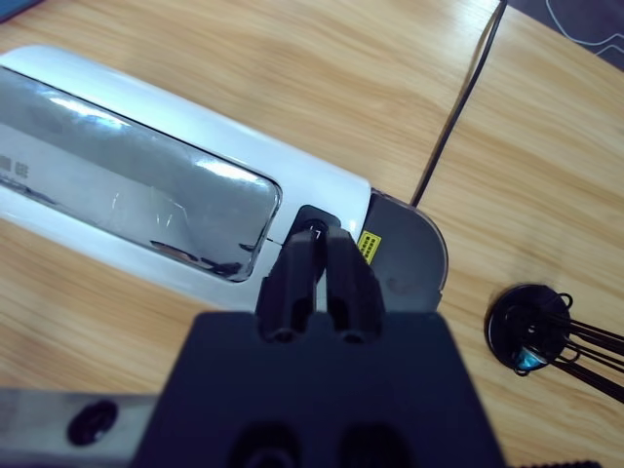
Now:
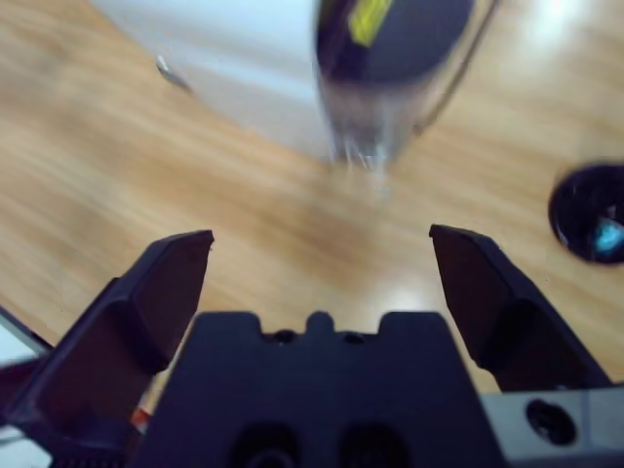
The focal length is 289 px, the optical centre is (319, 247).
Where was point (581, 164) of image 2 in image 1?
[511, 286]
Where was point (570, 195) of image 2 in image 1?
[501, 317]
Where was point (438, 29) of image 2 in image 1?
[415, 302]
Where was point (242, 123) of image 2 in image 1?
hidden
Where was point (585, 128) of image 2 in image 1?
[516, 255]
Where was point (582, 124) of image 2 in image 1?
[514, 251]
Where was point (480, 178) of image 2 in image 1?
hidden
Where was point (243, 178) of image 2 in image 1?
[207, 302]
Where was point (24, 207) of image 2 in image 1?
out of view
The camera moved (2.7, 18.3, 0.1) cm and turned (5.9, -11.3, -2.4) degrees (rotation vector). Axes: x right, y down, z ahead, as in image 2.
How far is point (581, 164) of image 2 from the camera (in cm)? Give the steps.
Same point in image 1: (511, 286)
Lens distortion: small
Corrected for the turn = (511, 286) rotated by (-5.9, 11.3, 2.4) degrees = (610, 338)
Parallax in y = 338 − 164 = 174 px
Pixels from centre = 338 − 247 = 91 px
Depth = (focal length × move down − pixels from centre × move ahead) ÷ parallax = (289 × 18.3 − 91 × 0.1) ÷ 174 = (5288.7 − 9.1) ÷ 174 = 5279.6 ÷ 174 = 30.3 cm
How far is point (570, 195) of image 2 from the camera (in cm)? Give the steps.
Same point in image 1: (501, 317)
Lens distortion: small
Corrected for the turn = (501, 317) rotated by (-5.9, 11.3, 2.4) degrees = (598, 375)
Parallax in y = 375 − 195 = 180 px
Pixels from centre = 375 − 247 = 128 px
Depth = (focal length × move down − pixels from centre × move ahead) ÷ parallax = (289 × 18.3 − 128 × 0.1) ÷ 180 = (5288.7 − 12.8) ÷ 180 = 5275.9 ÷ 180 = 29.3 cm
